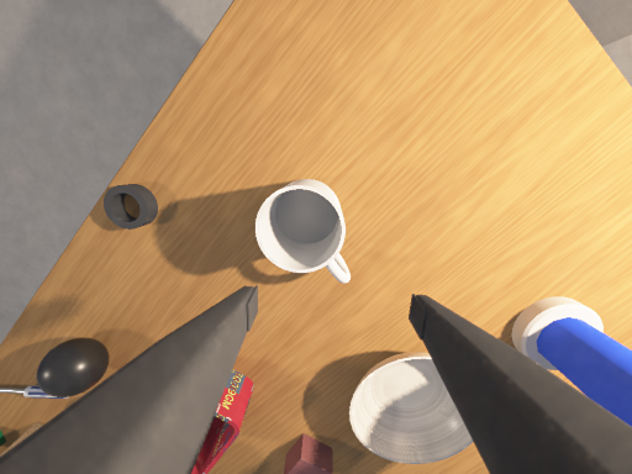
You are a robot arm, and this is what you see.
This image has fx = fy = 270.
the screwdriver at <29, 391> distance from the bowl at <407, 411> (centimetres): 52
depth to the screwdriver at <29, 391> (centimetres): 37
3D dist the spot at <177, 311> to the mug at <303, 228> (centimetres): 20
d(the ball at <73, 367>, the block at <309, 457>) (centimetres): 31
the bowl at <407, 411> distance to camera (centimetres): 37
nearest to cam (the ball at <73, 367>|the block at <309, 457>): ball
